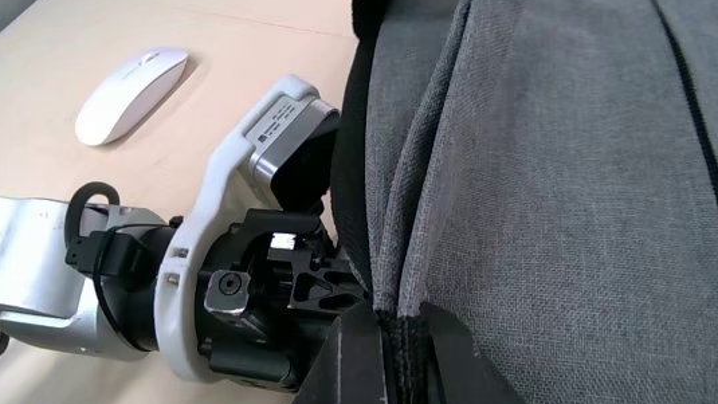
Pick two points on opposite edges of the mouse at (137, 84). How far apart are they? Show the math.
Actual size ~ 10.7 cm
Opposite edges: (81, 141), (174, 48)
Size in the image = sqrt((174 - 81)**2 + (141 - 48)**2) = 132 px
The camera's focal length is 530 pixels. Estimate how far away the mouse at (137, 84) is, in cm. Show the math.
Depth = focal length * actual size / size in the image = 530 * 10.7 / 132 = 43.0 cm
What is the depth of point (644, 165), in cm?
13.0
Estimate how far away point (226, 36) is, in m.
0.43
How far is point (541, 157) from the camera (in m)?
0.13
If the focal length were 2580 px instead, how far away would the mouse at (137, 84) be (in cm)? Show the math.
Depth = focal length * actual size / size in the image = 2580 * 10.7 / 132 = 209.1 cm
